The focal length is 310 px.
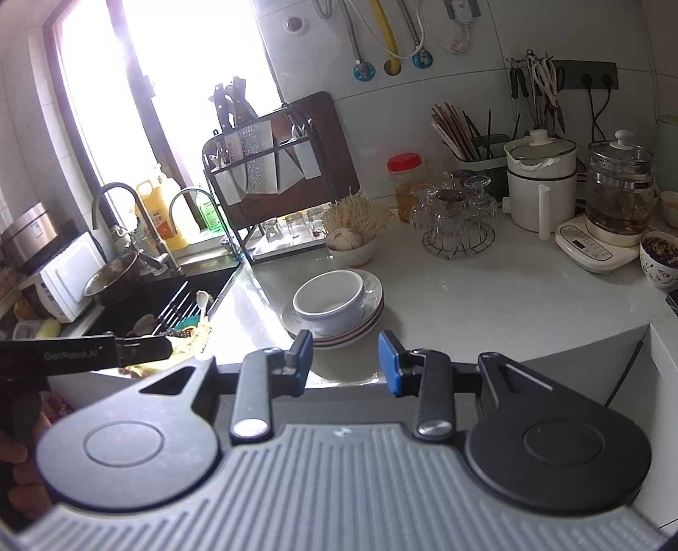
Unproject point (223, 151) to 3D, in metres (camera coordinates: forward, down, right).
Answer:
(0.711, -0.272, -0.303)

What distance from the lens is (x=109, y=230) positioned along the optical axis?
118.6 centimetres

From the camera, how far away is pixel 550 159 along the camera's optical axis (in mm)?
492

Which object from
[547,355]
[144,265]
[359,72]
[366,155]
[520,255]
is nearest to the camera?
[547,355]

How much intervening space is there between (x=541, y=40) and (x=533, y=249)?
0.603 m

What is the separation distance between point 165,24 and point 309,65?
0.597 meters

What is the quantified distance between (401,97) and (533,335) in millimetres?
650

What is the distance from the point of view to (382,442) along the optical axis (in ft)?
0.169

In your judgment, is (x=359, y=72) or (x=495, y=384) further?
(x=359, y=72)

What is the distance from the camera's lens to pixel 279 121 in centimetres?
69.6

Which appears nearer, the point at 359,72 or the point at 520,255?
the point at 520,255

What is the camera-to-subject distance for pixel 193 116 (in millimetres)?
916

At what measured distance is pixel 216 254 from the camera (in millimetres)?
1029

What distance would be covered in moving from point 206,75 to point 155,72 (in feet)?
0.790

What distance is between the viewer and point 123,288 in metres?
0.965

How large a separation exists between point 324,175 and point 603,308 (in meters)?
0.658

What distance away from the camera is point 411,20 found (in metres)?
0.603

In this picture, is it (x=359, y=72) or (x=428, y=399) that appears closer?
(x=428, y=399)

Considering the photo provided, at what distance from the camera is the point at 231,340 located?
61.0 centimetres

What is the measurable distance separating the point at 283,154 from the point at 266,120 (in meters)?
0.097

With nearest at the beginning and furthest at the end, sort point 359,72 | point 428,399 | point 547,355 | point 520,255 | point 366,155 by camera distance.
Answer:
1. point 428,399
2. point 547,355
3. point 520,255
4. point 359,72
5. point 366,155

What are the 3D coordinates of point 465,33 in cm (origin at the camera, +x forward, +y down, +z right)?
(60.4, -58.7, 31.5)

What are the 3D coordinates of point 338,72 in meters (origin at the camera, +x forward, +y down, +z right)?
(0.715, -0.494, -0.013)
